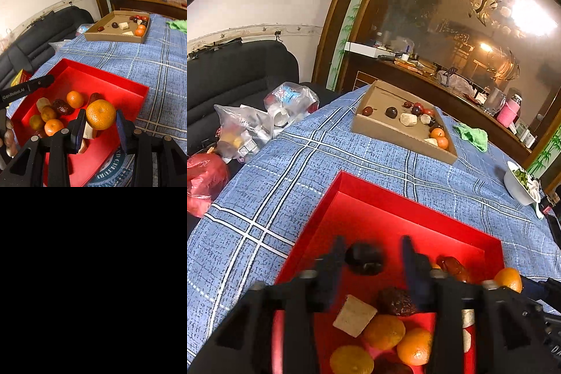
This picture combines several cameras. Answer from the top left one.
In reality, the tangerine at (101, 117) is 3.3 centimetres wide.
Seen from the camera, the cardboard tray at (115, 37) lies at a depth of 29.1 centimetres.
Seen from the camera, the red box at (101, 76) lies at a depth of 21.9 centimetres.
